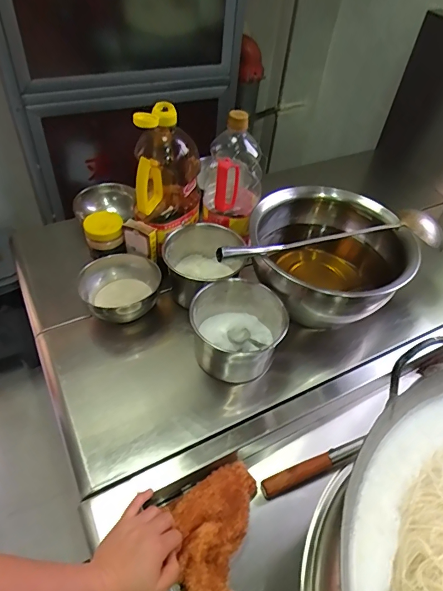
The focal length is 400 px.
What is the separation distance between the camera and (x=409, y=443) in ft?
1.522

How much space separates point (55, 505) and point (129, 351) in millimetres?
795

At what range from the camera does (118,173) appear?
50.14 inches

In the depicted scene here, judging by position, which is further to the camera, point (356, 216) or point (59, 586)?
point (356, 216)

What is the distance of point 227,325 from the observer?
71.1cm

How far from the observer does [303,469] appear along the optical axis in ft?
1.953

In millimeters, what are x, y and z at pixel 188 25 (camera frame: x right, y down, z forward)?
(-94, -784, 1173)

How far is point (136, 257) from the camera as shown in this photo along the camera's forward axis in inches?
29.09

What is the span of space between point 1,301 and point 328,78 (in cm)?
129.6

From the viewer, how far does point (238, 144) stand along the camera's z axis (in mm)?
707

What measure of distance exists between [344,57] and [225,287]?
112.2 centimetres

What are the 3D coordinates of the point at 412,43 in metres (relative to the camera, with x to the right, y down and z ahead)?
(0.489, -0.644, 1.033)

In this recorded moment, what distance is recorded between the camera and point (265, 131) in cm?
152.6

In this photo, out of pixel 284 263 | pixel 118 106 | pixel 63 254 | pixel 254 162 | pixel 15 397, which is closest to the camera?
pixel 254 162

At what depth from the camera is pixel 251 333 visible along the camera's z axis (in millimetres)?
696

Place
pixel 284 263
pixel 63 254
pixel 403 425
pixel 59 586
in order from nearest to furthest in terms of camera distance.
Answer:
pixel 59 586, pixel 403 425, pixel 284 263, pixel 63 254

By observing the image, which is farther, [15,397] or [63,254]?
[15,397]

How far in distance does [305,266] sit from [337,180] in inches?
20.11

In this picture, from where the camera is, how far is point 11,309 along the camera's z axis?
1.163 metres

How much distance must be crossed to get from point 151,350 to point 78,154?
2.505 ft

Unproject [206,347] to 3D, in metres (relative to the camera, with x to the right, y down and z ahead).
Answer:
(-0.025, 0.087, 0.672)

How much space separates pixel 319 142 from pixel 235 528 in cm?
137.9
